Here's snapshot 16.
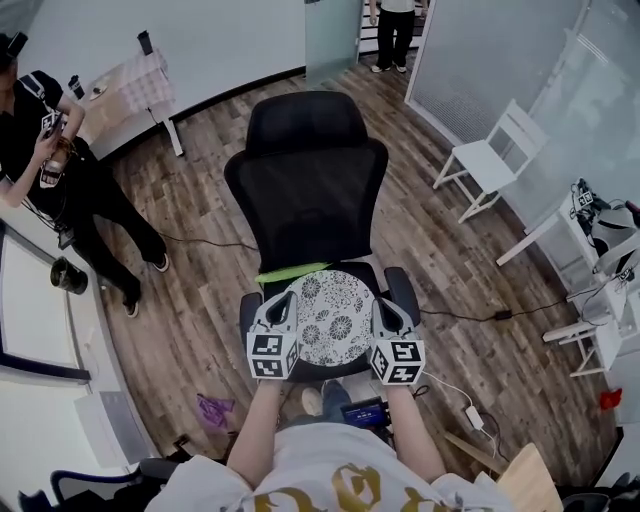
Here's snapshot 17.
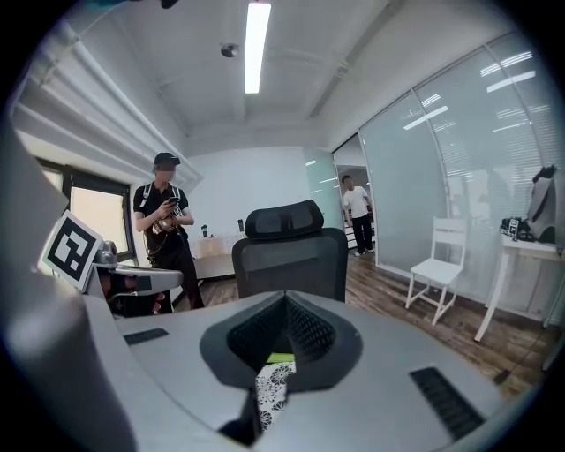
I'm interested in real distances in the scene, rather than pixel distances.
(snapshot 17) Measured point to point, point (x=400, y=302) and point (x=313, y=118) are 3.47m apart.
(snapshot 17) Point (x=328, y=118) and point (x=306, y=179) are 1.37m apart.
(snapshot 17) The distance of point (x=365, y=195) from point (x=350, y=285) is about 1.55m.
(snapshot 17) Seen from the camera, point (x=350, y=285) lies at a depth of 1.55m.
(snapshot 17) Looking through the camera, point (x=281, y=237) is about 0.57m away.
